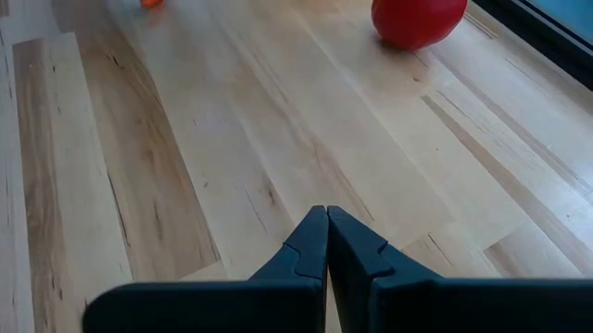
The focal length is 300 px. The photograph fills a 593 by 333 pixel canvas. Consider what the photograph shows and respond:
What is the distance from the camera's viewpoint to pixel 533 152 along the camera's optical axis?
0.212 metres

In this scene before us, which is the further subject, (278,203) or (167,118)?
(167,118)

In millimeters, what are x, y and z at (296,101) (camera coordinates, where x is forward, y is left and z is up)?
(222, 5, 49)

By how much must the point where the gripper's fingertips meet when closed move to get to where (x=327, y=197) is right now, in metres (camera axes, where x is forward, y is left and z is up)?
(0.075, -0.005, 0.000)

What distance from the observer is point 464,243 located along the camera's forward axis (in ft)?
0.573

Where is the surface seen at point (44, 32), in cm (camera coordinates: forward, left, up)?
(24.2, 21.0, 11.0)

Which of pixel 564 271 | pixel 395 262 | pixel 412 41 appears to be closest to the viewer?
pixel 395 262

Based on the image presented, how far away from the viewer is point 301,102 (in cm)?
22.2

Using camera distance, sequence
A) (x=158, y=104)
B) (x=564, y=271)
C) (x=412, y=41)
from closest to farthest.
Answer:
(x=564, y=271) → (x=158, y=104) → (x=412, y=41)

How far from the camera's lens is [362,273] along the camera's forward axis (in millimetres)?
65

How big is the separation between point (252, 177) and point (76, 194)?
0.336ft

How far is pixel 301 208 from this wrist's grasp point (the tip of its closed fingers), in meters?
0.071

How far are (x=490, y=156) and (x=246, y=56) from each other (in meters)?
0.198

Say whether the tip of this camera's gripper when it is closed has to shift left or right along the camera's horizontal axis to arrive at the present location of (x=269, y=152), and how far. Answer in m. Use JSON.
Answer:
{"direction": "left", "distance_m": 0.032}

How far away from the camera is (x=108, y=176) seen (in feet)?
0.595

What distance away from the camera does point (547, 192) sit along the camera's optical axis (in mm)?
196

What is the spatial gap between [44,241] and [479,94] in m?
0.306

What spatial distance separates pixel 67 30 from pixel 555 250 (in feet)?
1.268

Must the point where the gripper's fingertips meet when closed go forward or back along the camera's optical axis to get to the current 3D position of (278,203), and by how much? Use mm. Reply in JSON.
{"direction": "forward", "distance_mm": 71}

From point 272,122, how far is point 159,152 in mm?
76

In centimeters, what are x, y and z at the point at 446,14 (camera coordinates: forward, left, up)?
(21.8, -10.5, 11.2)

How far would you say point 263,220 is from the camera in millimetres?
174

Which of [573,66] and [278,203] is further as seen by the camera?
[573,66]

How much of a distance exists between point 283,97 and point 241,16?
106mm

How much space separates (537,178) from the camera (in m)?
0.201

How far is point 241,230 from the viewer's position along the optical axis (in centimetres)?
17.0
